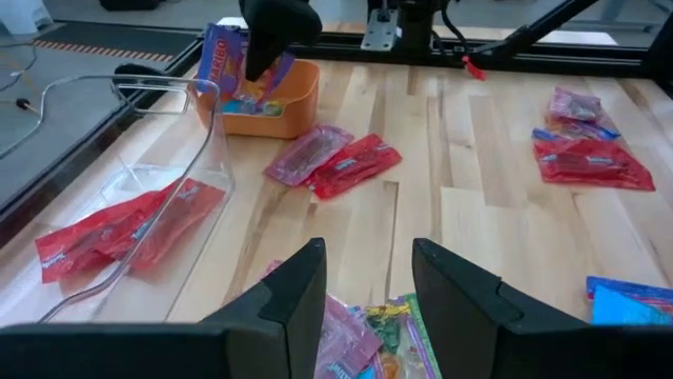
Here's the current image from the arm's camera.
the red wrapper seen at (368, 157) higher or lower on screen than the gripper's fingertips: higher
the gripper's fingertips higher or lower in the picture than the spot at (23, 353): higher
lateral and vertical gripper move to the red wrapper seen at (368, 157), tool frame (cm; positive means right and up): 2.1, -3.8
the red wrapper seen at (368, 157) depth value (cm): 38.0
